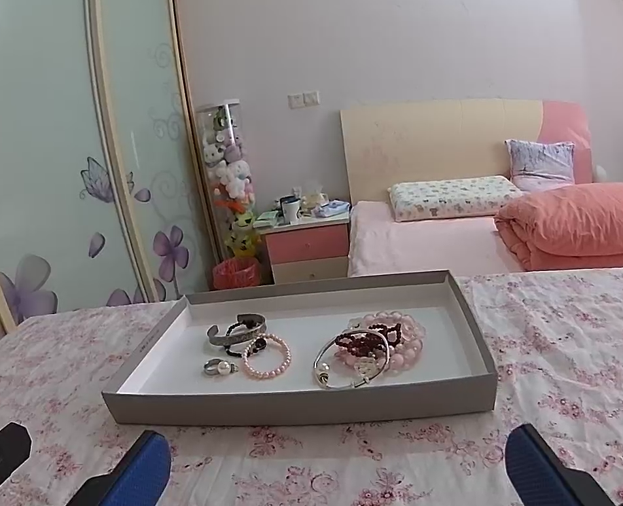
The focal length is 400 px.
Determine the additional camera distance of the spot at column 466, row 34 over the spot at column 267, row 429.

about 5.5 ft

Range to the spot at column 554, row 232?

about 3.4 ft

Let me check the distance from the spot at column 466, row 34 to the spot at column 516, row 155.

about 2.5 ft

Tell me which of the spot at column 563, row 329 and the spot at column 516, row 155 is more distant from the lens.

the spot at column 516, row 155

The spot at column 250, row 14 — depth?

about 6.9 ft

What's the straight distance from the spot at column 563, row 329 over to the spot at column 554, row 232?

about 2.8 ft

How far is the spot at column 152, row 185 from me, looking through this camera?

about 6.1 ft

Let me check the distance from the spot at column 250, row 14 to the spot at column 267, row 429.

about 7.9 ft

